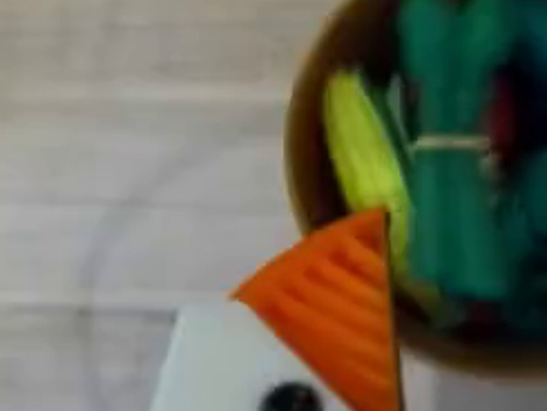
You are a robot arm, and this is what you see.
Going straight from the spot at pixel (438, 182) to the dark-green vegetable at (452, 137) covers 1.4 centimeters.
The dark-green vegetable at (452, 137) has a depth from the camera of 23.4 centimeters.
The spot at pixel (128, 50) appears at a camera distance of 37.2 centimeters.
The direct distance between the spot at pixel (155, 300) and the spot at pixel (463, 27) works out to 19.0 centimeters.
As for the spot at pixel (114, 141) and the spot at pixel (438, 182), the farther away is the spot at pixel (114, 141).
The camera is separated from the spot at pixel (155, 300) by 36.3 centimeters.
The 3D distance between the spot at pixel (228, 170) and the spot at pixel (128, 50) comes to 7.0 centimeters.
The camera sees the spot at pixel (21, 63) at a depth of 38.4 centimeters.
